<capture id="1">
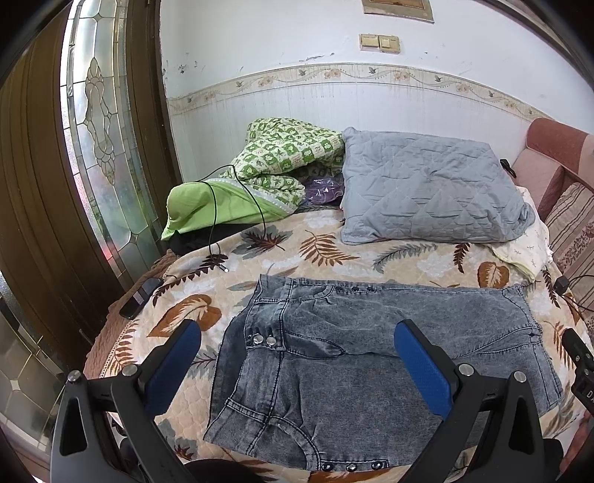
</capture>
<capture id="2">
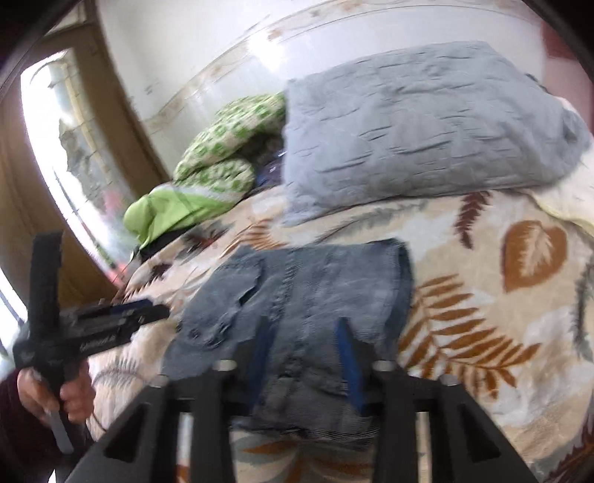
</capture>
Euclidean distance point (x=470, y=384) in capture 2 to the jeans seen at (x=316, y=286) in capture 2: 6.3 in
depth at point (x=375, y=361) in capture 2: 3.2 in
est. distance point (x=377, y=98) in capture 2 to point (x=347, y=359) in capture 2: 16.3 in
